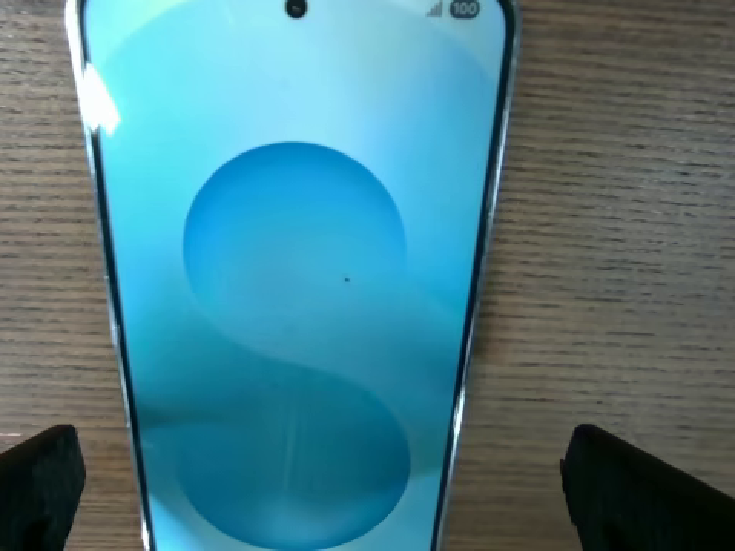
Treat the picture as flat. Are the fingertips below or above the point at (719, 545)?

above

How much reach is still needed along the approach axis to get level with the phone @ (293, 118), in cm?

1.8

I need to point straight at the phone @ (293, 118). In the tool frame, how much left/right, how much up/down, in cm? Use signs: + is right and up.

[-0.5, 5.9]

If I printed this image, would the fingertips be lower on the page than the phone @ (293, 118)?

yep

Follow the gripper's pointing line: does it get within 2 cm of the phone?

nope

